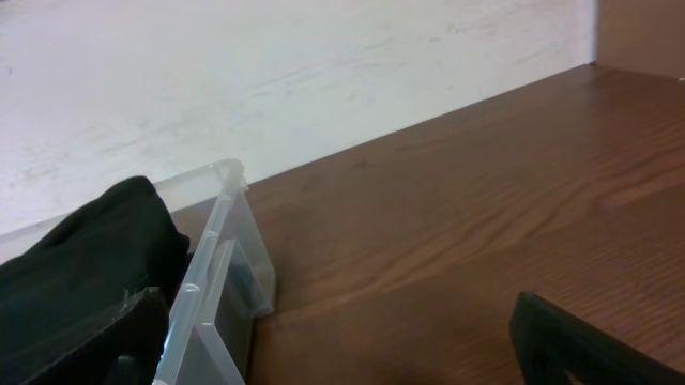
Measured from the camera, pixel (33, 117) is 52.7cm away.
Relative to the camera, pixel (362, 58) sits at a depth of 56.3cm.
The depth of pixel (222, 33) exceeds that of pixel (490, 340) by 26.5cm.
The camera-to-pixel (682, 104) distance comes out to 42.7cm.
